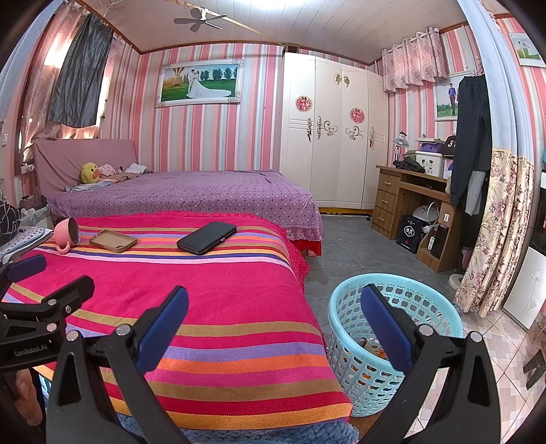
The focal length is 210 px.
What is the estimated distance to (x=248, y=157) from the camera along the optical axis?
2.984 meters

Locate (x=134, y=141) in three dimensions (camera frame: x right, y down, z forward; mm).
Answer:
(-2176, -1301, 2596)

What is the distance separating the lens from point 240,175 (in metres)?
2.163

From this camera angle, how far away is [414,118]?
198.0cm

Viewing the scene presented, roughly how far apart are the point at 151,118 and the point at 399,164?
3.418m

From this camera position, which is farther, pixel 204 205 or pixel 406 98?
pixel 406 98

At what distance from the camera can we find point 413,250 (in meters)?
1.640

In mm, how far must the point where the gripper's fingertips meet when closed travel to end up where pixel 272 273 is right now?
248

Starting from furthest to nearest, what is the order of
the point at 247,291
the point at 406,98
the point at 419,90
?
the point at 406,98 > the point at 419,90 > the point at 247,291

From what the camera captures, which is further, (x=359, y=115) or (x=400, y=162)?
(x=359, y=115)

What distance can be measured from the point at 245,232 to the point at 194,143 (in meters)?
2.788

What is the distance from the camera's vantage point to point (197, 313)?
256 mm

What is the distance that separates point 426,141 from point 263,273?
2.265 meters

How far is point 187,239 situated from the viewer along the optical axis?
0.450 m

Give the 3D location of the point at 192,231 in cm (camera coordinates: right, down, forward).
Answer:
(-20.9, 1.8, 52.0)

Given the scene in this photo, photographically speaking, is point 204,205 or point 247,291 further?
point 204,205

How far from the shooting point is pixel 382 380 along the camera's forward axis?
20.6cm

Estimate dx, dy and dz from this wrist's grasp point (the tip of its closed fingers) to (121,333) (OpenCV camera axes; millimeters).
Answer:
(-61, 7, -70)

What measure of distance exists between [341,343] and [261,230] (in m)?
0.365

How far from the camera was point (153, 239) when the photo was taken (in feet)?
1.523

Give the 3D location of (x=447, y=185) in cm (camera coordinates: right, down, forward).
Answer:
(125.4, -28.0, 111.6)

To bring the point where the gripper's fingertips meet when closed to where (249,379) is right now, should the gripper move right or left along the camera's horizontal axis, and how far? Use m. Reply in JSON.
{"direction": "left", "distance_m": 0.026}

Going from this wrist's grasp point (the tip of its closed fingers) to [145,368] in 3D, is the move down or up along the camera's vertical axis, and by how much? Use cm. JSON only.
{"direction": "down", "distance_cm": 2.0}

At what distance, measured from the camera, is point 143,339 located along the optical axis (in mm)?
61

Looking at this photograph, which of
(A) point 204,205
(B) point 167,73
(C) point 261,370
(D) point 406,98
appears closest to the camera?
(C) point 261,370

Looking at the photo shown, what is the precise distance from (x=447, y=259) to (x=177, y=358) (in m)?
1.859

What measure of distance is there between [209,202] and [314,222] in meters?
0.616
